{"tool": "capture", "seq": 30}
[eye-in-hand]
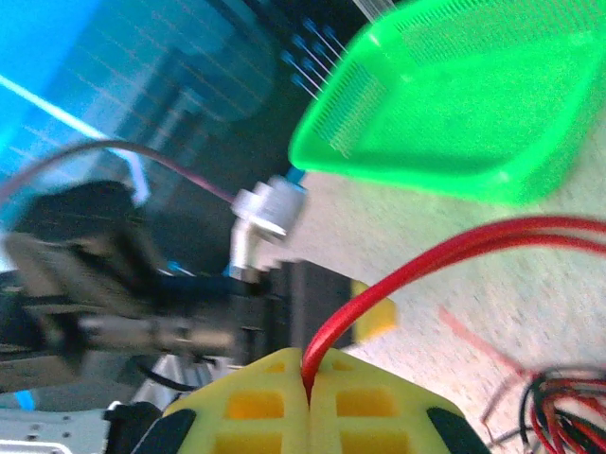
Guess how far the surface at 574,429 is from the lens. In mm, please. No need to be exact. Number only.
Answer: 236
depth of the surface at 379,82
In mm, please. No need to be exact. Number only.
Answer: 575
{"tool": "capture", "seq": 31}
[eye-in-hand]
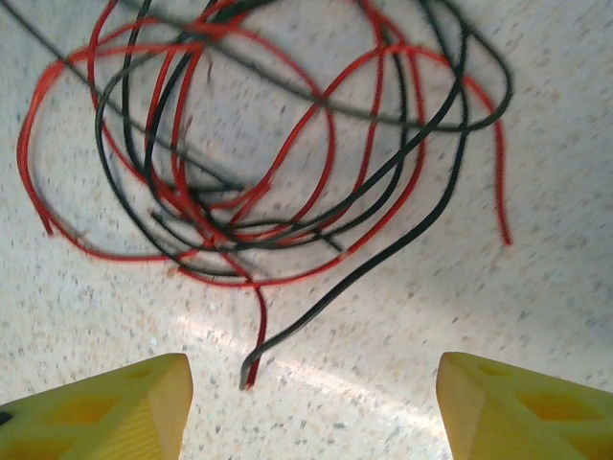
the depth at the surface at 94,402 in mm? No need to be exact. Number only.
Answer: 71
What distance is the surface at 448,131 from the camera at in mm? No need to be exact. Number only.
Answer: 167
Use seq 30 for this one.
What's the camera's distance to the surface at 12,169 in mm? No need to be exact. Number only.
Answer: 547
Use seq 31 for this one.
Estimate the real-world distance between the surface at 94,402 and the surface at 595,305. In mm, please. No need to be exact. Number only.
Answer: 180
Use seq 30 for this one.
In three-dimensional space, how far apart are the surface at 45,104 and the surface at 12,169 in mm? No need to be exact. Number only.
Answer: 109
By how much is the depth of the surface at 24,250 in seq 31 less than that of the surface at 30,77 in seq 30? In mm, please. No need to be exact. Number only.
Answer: 309
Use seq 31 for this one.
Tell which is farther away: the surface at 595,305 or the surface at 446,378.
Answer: surface at 595,305
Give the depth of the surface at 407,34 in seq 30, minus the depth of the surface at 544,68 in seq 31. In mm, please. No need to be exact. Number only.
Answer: 361
